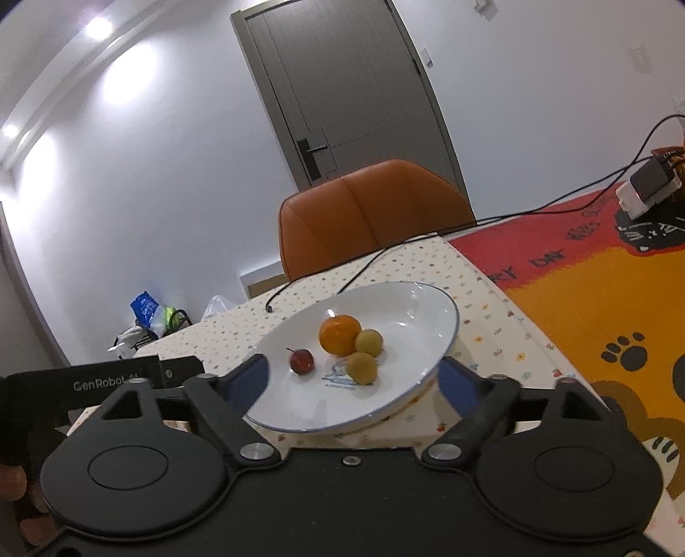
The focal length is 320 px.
Operator: Quick check: width of the orange in cm?
Robot: 3.6 centimeters
Operator: Not the pixel distance, the real one: how far is the orange located at <338, 331> from the white plate located at <417, 318> in cm?
Robot: 7.6 centimeters
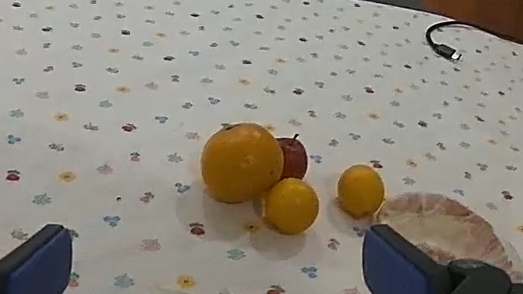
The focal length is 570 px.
Operator: Quick check: width of the fruit group located at <360, 187> in cm?
Robot: 2.4 centimeters
Operator: Not the pixel distance, the real one: how far is the red fruit located at <292, 148> from the fruit group located at <360, 187> in cm?
Robot: 4.0 centimeters
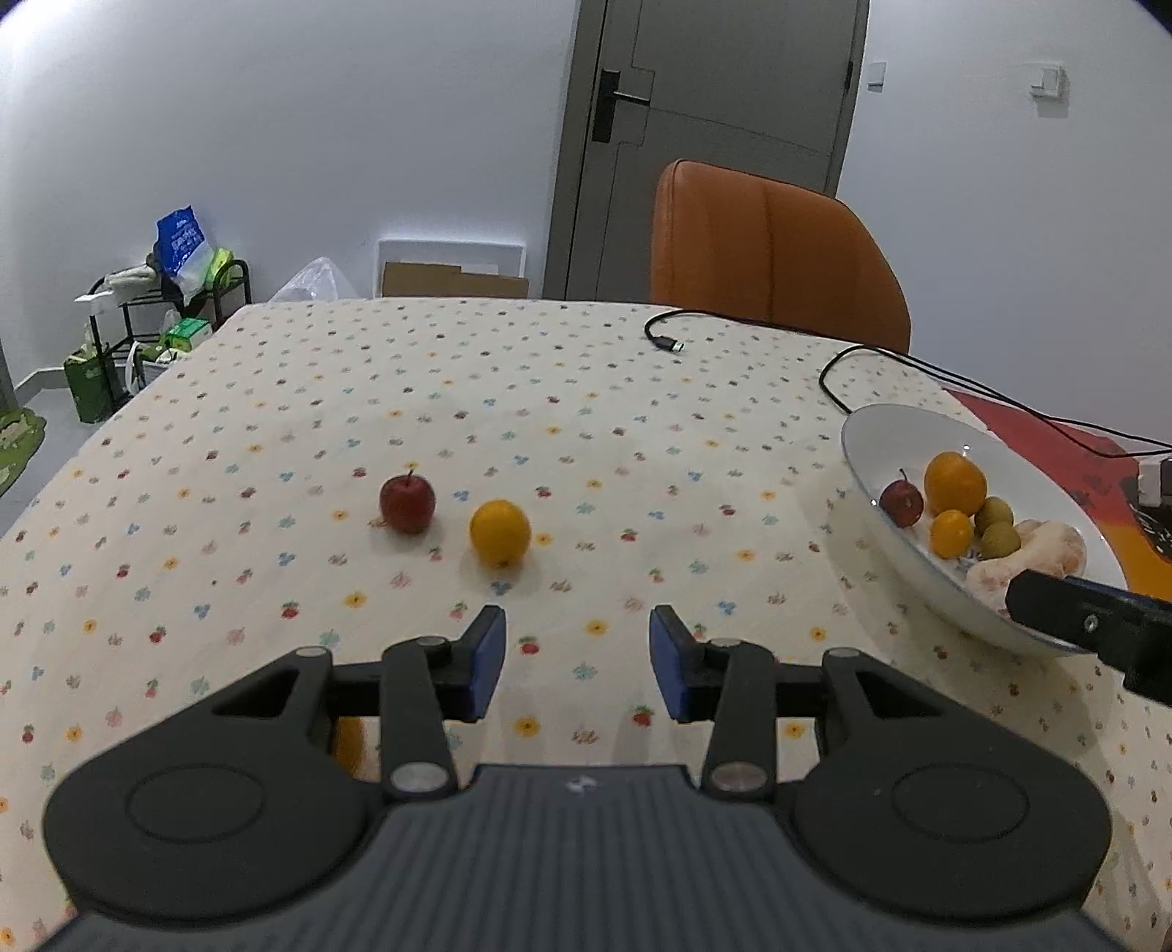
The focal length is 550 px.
Operator: Quick check: width of the red fruit located at <404, 497> in cm?
Robot: 2.3 centimeters
Operator: Not the pixel distance, the real one: how far is the orange located at <954, 480> from the yellow fruit located at <498, 530> in cm?
Robot: 24.5 centimeters
